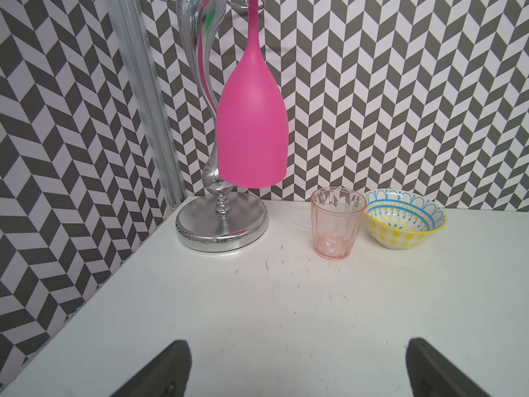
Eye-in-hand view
**Please report the distance between the lens and the pink tumbler seen at (251, 115).
A) 8.7 inches
B) 4.1 inches**
A)

**What's the vertical misalignment between the gripper heading and the pink tumbler seen at (251, 115), seen in the wrist cam?
A) 2.6 inches up
B) 2.6 inches down**
A)

**sideways offset the patterned bowl seen at (405, 217) vs gripper
A) 8.6 inches to the right
B) 8.6 inches to the left**
A)

**how far left-right is the pink tumbler seen at (251, 115) relative to the hand
A) 1.1 inches to the left
B) 1.1 inches to the right**
A)

**Would a 6.6 inches advance of the TCP along its approach vector fall short of the patterned bowl seen at (405, 217)?
A) Yes
B) No**
A)

